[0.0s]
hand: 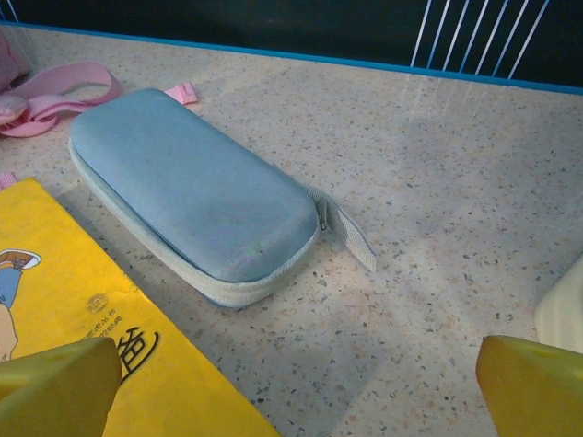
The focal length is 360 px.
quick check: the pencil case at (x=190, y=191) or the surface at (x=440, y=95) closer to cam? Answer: The pencil case at (x=190, y=191).
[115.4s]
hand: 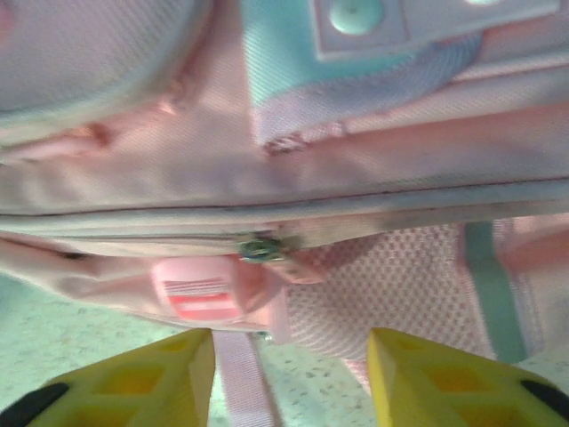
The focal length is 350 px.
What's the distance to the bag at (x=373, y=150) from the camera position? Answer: Approx. 0.096 m.
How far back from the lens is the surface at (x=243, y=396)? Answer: Approx. 0.214 m.
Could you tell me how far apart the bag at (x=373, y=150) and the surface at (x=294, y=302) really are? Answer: Approx. 0.071 m.
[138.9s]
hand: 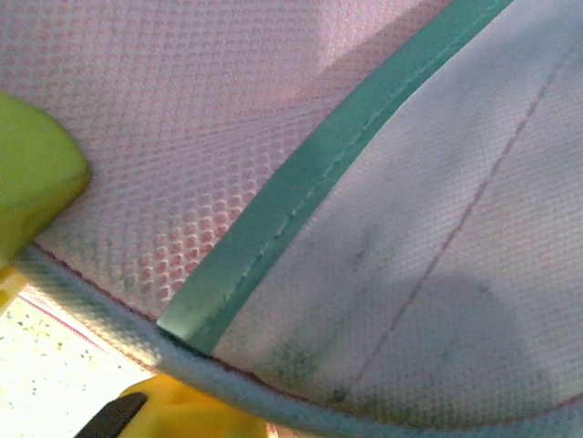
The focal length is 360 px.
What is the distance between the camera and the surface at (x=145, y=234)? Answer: Approx. 0.061 m.
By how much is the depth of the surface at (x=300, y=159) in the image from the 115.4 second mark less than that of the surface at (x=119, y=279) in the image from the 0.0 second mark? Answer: 0.074 m.
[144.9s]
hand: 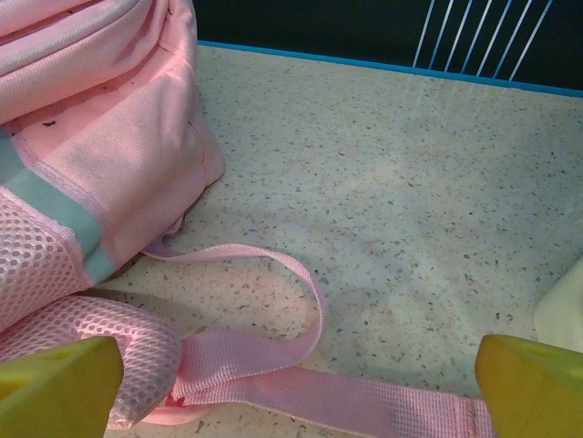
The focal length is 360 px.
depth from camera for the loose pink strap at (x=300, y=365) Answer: Approx. 0.166 m.
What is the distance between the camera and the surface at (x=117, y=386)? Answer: Approx. 0.094 m.
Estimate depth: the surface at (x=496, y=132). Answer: Approx. 0.313 m.
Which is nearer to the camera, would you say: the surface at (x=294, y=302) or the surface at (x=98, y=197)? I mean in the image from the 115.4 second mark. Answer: The surface at (x=98, y=197).
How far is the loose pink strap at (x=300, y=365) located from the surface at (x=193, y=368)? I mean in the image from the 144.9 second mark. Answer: Approx. 0.049 m.
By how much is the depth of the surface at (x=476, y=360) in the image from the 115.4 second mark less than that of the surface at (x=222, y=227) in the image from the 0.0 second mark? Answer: 0.106 m.
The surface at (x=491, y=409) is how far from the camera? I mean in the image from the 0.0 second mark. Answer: Approx. 0.088 m.
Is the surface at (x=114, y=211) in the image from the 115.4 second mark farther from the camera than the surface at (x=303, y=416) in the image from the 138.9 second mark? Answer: Yes.
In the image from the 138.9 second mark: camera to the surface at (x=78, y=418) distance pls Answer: Approx. 0.181 m.
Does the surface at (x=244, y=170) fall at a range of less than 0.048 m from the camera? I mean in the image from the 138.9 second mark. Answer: No.
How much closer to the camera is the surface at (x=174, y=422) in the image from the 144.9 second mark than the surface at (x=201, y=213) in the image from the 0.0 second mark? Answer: 0.037 m.
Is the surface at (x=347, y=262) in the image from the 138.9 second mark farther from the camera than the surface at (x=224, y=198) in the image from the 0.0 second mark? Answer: No.
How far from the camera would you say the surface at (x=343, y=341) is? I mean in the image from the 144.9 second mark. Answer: Approx. 0.176 m.
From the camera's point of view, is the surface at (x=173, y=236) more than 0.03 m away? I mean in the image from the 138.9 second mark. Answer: Yes.
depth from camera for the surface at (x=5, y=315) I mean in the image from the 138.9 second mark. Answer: Approx. 0.183 m.
